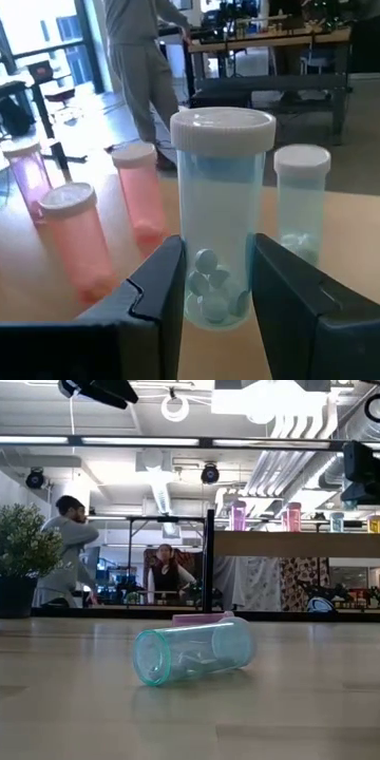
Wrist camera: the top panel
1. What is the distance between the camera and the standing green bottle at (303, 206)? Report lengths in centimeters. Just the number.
17
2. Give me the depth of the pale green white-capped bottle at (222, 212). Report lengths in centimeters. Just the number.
9
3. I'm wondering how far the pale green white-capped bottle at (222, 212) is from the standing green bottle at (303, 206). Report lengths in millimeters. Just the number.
91
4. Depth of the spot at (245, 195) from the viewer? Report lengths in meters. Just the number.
0.09
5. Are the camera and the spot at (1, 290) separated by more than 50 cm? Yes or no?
no
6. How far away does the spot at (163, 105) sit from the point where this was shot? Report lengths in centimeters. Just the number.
253
